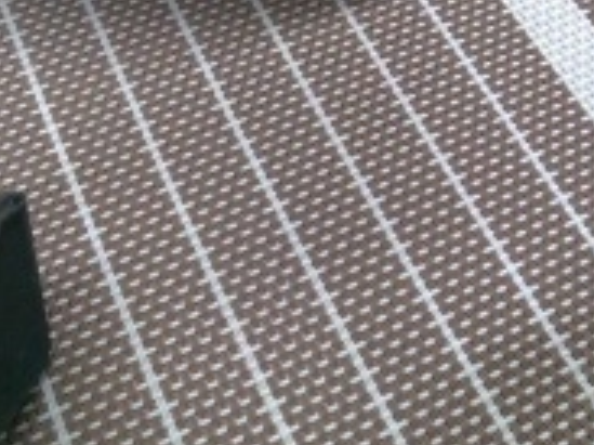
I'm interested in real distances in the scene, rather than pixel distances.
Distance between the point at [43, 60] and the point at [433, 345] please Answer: 7.7 centimetres
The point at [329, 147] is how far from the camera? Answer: 10.8 centimetres
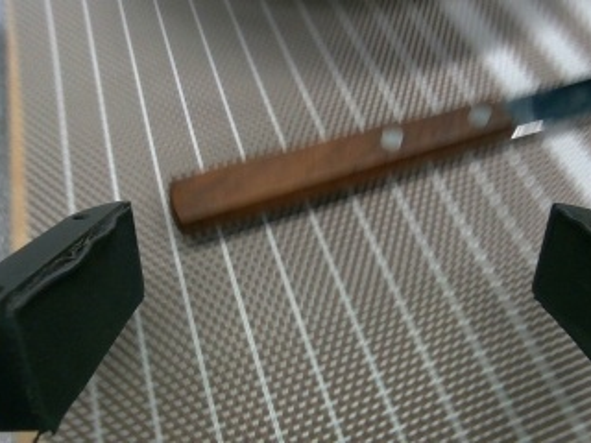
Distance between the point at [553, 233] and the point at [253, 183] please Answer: 7.1 centimetres
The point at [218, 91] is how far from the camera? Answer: 13.4 centimetres
